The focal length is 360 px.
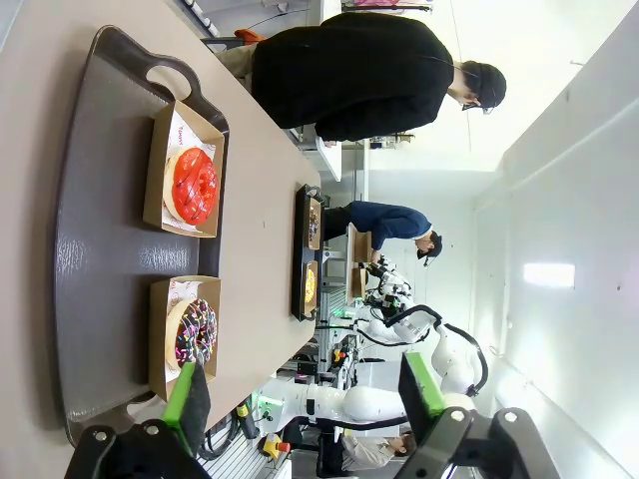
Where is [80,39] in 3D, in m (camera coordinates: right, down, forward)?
(-0.217, -0.193, 0.248)

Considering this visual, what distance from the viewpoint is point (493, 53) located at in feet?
11.23

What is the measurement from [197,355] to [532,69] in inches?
180.81

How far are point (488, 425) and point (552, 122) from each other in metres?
3.41

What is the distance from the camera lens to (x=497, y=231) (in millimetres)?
4197

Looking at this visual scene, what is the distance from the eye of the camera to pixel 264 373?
0.79 metres

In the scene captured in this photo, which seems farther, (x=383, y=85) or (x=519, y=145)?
(x=519, y=145)

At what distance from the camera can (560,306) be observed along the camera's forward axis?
2.52 metres

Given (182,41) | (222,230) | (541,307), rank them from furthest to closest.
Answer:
(541,307) → (222,230) → (182,41)

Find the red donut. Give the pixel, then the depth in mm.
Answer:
[195,184], 414 mm

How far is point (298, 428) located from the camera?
8.080 feet

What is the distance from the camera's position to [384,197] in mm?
4922

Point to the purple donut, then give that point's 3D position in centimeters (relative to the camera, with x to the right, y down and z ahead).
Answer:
(195, 332), at (-14.3, 10.5, 41.7)

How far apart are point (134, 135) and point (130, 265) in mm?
142

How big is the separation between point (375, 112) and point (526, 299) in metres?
3.17

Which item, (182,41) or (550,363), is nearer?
(182,41)

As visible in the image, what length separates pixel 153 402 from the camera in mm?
381

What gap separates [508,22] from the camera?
304.4 cm

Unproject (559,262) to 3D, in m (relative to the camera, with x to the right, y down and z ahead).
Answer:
(2.093, 0.139, 2.582)
